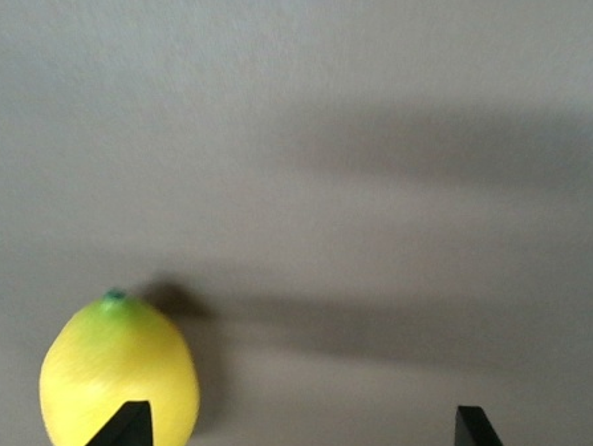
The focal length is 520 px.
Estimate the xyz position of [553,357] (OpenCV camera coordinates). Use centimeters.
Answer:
(12.9, 6.8, 24.6)

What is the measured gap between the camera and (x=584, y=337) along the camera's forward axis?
242 mm

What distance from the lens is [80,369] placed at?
0.709 feet

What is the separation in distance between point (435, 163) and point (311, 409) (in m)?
0.14

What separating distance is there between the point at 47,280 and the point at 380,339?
0.549ft

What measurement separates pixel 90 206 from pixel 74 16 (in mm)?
84

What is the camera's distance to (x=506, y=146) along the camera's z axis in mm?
224

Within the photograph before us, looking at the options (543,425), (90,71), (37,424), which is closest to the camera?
(90,71)

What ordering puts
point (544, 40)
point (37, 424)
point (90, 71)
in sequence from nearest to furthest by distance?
1. point (544, 40)
2. point (90, 71)
3. point (37, 424)

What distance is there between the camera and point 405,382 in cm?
25.7

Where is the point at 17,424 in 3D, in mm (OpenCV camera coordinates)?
(-150, 109, 286)

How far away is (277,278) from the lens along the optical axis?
0.25 meters

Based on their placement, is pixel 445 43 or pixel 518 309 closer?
pixel 445 43

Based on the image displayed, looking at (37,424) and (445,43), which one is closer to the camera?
(445,43)

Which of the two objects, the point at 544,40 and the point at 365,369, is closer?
the point at 544,40

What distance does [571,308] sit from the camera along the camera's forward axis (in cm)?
23.9

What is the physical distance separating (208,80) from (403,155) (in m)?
0.09

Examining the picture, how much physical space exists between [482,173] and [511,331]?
0.265ft

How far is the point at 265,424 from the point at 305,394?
1.10 inches

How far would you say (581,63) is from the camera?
212 mm

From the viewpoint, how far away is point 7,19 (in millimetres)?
234

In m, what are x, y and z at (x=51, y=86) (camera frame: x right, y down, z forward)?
(-0.109, -0.060, 0.239)

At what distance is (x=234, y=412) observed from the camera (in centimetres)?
27.1
